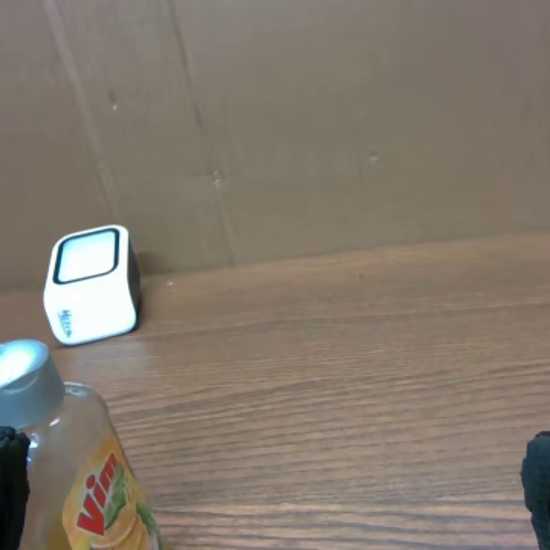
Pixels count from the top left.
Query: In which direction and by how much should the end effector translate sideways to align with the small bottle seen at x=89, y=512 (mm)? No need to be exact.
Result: The left/right displacement of the small bottle seen at x=89, y=512 relative to the tool tip is 86 mm to the left.
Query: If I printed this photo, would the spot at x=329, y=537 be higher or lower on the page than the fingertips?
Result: In the photo, the spot at x=329, y=537 appears lower than the fingertips.
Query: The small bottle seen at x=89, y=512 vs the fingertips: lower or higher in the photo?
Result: The small bottle seen at x=89, y=512 is lower in the photo.
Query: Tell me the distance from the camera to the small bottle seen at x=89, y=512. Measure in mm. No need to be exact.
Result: The distance from the camera to the small bottle seen at x=89, y=512 comes out to 213 mm.
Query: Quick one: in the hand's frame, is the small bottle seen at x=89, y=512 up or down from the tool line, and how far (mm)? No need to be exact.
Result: The vertical component of the small bottle seen at x=89, y=512's offset from the gripper axis, in the wrist image, is 112 mm down.
